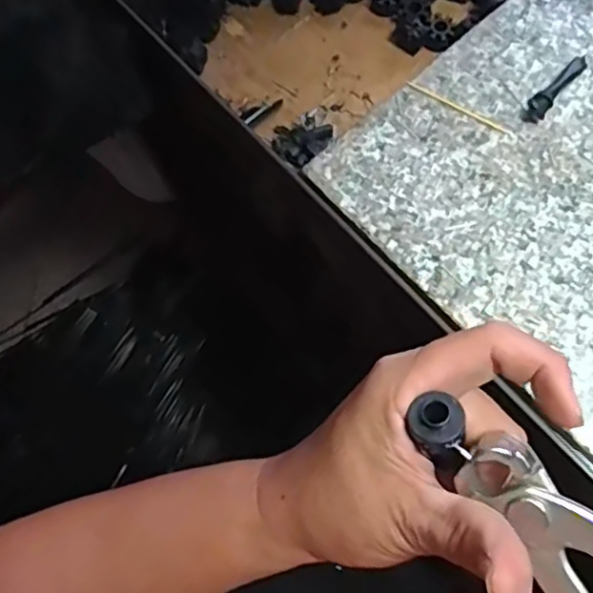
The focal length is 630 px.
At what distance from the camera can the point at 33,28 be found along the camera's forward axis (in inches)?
15.30

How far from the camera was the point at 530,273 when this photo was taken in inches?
11.91

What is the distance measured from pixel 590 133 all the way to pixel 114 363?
88.5 centimetres

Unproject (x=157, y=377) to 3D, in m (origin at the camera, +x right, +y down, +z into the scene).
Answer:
(-0.215, 0.126, 1.005)

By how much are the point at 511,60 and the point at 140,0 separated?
0.220 m

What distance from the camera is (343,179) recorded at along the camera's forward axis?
32.7cm

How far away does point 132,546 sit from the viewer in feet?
0.858

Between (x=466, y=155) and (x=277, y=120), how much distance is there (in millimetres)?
112

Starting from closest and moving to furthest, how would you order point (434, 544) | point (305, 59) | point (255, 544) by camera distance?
point (434, 544), point (255, 544), point (305, 59)

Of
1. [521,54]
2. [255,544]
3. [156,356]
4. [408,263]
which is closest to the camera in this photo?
[255,544]

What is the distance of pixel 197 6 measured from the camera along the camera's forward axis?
37.7 centimetres

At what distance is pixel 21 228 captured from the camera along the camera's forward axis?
1295mm

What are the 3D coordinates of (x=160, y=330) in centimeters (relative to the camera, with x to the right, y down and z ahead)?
(-22.1, 5.6, 105.3)

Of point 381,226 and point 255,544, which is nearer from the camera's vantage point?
point 255,544

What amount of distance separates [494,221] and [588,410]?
0.101 m

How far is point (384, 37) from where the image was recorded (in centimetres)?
38.2

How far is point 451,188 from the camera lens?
0.319 metres

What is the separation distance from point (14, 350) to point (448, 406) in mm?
1119

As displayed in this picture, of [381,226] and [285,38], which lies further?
[285,38]

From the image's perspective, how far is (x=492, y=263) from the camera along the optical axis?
0.306 metres

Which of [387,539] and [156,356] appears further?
[156,356]

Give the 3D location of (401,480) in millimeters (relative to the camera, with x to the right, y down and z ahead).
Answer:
(35, 61, 208)
